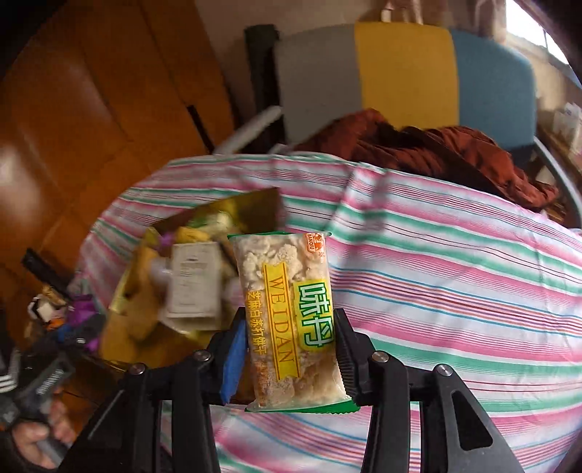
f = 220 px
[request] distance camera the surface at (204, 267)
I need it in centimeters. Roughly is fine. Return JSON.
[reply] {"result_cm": 24}
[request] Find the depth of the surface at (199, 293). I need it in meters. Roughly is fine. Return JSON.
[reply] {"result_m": 0.22}
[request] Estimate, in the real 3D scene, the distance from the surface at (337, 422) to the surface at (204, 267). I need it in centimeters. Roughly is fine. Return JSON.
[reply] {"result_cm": 21}
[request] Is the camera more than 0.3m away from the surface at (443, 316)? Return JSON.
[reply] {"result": false}
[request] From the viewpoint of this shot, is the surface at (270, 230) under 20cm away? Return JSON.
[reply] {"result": false}
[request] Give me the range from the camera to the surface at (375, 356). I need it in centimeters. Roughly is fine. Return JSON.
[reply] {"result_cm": 7}
